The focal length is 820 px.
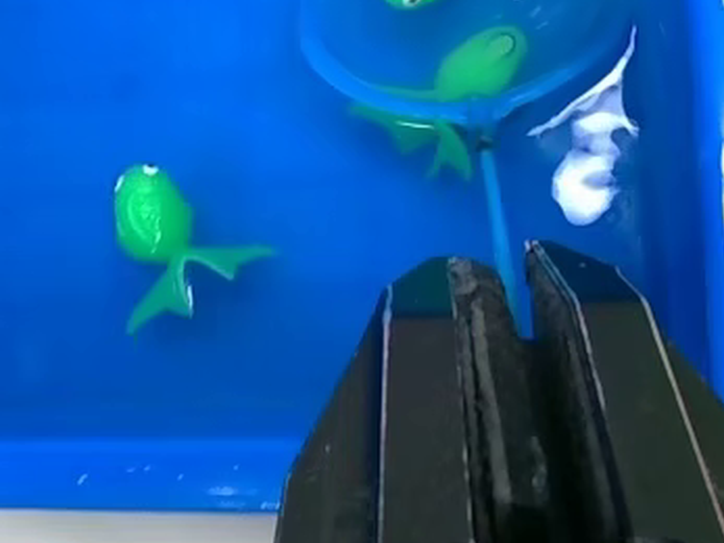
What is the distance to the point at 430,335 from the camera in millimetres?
71

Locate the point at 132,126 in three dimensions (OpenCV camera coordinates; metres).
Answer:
(-0.054, -0.035, 0.198)

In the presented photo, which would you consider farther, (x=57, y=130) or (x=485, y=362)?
(x=57, y=130)

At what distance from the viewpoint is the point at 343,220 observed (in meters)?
0.172

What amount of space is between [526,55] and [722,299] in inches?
3.17

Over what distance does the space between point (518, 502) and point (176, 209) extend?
0.129m

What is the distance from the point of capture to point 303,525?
0.061 meters

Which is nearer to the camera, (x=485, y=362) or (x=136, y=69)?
(x=485, y=362)

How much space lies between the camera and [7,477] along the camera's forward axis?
0.120 meters

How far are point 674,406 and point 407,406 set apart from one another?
0.021 meters

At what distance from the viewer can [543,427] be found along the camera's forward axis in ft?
0.223

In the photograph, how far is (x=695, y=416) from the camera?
62 mm

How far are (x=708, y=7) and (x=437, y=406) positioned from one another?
2.61 inches

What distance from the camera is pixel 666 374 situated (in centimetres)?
6.5

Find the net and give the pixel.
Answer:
(460, 21)

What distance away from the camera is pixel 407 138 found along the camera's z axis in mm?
168

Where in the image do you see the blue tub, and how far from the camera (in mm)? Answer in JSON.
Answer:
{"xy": [716, 99], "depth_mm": 95}

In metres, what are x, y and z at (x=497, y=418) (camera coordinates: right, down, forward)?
(0.011, 0.012, 0.067)

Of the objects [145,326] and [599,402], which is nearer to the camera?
[599,402]
